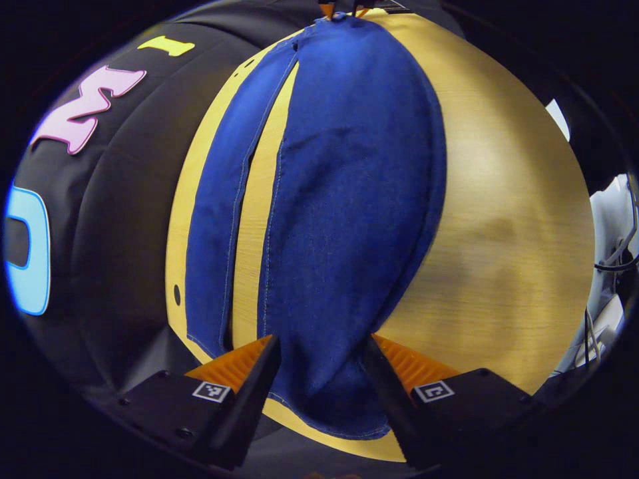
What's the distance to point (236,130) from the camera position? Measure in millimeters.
293 mm.
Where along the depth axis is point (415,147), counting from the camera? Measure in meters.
0.132 m.
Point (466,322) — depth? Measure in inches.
4.0 in.
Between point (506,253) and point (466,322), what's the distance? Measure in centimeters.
5.5 cm.
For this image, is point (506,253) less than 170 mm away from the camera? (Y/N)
Y.
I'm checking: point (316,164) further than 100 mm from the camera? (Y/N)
Y.
